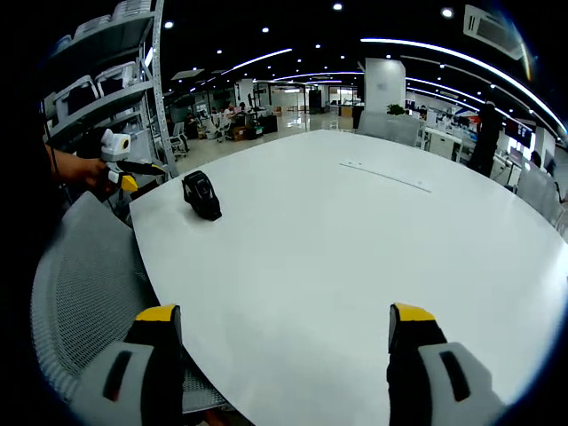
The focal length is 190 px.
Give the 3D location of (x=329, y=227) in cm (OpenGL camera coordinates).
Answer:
(7.4, -1.4, -32.0)

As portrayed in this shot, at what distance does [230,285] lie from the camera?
0.232m

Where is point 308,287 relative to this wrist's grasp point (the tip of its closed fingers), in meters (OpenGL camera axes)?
(0.023, -0.024, -0.102)

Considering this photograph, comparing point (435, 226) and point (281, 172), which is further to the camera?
point (281, 172)

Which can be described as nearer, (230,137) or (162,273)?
(162,273)

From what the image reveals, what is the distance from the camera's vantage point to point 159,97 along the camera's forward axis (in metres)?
0.703

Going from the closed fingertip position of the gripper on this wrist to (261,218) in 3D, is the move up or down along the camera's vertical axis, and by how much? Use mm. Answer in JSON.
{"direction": "up", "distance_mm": 63}

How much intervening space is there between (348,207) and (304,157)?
0.340 m

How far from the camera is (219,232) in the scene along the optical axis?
0.327 metres

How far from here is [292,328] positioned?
0.182 metres

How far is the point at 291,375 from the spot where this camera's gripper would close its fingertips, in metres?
0.092

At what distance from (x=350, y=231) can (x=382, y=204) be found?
0.129 meters

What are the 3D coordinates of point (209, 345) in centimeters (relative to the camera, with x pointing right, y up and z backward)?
(-8.6, -14.1, -16.2)

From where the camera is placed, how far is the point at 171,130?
11.946 feet

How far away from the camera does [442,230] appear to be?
11.31 inches

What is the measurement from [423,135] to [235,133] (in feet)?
13.529

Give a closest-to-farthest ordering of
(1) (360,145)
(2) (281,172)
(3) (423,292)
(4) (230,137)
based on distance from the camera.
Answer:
(3) (423,292), (2) (281,172), (1) (360,145), (4) (230,137)

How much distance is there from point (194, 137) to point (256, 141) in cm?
285.7

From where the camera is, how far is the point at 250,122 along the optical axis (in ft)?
14.172

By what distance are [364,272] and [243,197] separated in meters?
0.307

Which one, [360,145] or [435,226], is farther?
[360,145]

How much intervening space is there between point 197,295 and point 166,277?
7.4cm

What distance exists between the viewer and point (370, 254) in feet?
0.861

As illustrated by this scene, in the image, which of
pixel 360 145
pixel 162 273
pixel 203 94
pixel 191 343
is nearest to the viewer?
pixel 191 343

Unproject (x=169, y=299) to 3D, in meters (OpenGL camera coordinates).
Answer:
(-0.164, -0.112, -0.208)

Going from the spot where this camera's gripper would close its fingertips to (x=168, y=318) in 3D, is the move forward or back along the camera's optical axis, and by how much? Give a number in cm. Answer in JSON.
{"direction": "back", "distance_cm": 4.5}

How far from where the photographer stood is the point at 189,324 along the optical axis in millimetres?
181
